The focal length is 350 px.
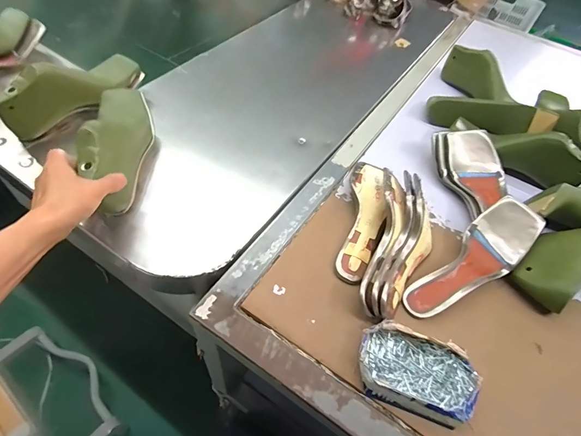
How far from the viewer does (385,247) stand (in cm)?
46.5

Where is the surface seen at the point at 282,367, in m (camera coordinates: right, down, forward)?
(-0.010, 0.169, 0.393)

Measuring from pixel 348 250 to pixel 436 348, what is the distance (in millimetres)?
160

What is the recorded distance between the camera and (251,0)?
48.73 inches

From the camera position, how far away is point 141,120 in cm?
58.1

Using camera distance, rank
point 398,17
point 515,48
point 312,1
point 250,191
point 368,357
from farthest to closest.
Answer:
point 312,1 > point 515,48 > point 398,17 > point 250,191 > point 368,357

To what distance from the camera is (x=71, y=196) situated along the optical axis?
0.392 m

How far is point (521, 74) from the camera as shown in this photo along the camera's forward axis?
103.1 centimetres

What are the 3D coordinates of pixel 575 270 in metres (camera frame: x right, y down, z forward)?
(0.380, 0.070, 0.463)

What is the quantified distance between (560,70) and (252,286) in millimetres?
1097

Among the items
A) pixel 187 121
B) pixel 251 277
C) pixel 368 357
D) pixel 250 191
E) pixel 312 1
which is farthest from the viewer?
pixel 312 1

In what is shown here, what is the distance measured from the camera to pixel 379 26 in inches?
39.00

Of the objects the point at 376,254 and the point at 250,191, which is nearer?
the point at 376,254

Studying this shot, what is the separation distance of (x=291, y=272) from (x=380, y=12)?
855 mm

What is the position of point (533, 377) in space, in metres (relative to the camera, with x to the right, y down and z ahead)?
(0.307, 0.202, 0.439)

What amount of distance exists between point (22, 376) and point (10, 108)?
2.616 feet

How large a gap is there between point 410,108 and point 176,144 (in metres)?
0.486

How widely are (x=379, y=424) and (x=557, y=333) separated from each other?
0.284m

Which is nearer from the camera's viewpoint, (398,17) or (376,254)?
(376,254)

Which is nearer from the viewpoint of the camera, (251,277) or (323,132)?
(251,277)

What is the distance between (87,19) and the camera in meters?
0.904

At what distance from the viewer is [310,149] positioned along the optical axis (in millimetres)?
629

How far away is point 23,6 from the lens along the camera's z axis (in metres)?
1.079
